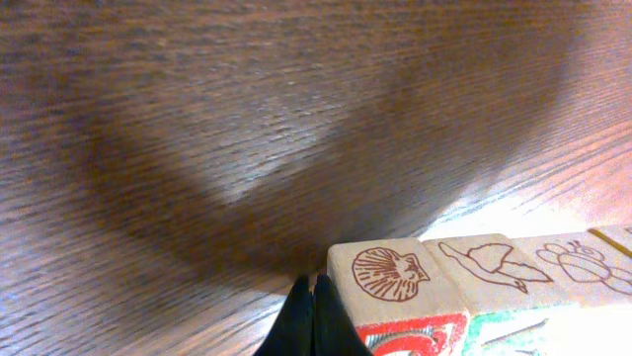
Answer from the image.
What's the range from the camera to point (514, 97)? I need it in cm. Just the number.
12.6
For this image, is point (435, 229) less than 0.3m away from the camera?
yes
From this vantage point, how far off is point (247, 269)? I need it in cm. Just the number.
8.6
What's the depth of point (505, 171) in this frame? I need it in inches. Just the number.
5.7
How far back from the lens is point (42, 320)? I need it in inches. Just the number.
2.5
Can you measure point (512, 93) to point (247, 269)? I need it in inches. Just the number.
4.6
